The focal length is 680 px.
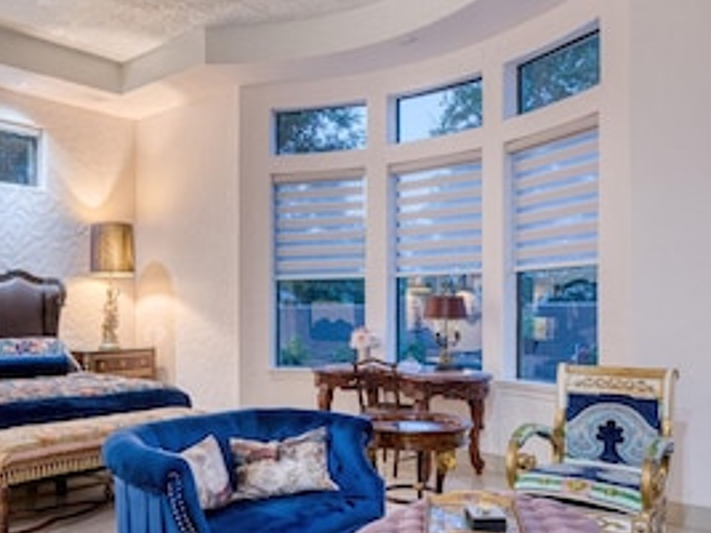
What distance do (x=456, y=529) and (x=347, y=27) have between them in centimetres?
455

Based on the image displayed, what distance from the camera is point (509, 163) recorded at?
225 inches

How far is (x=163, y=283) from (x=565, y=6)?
4.51 m

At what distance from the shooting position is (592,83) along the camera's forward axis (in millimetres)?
5082

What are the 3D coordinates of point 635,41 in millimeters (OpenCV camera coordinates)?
(1648, -1342, 4530)

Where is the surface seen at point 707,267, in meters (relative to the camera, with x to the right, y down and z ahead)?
(1.98, 0.03, 4.25)

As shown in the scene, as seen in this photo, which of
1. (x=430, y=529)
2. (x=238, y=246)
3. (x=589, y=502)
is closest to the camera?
(x=430, y=529)

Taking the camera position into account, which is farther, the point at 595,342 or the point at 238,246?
the point at 238,246

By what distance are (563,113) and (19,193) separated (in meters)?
4.85

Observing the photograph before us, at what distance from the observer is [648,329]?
4412 mm

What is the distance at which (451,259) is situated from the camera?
6097 mm

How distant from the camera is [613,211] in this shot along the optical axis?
4668 mm

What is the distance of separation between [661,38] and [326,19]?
2689 millimetres

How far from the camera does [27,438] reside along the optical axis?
3.62 m

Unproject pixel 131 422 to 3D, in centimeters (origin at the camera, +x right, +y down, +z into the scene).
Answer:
(-144, 100, 415)

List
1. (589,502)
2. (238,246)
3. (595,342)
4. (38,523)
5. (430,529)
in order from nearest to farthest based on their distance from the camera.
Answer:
1. (430,529)
2. (589,502)
3. (38,523)
4. (595,342)
5. (238,246)

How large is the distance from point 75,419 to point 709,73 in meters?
4.33

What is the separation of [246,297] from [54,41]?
2954 mm

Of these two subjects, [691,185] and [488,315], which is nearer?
[691,185]

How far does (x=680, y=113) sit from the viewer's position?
4.38 m

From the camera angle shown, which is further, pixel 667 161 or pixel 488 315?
pixel 488 315

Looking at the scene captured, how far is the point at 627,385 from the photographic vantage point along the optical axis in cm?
382

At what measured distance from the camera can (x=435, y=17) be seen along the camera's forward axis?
5386mm
